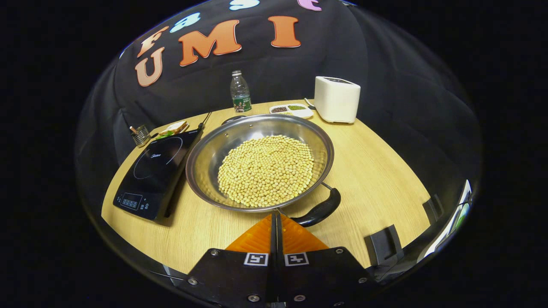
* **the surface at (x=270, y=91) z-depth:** 0.693 m
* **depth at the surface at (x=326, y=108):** 0.401 m
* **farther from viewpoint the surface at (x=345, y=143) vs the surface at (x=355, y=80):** The surface at (x=355, y=80)
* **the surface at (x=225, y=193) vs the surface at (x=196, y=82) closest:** The surface at (x=225, y=193)
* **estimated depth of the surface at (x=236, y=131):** 0.316 m
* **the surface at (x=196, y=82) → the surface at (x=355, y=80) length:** 0.935 m
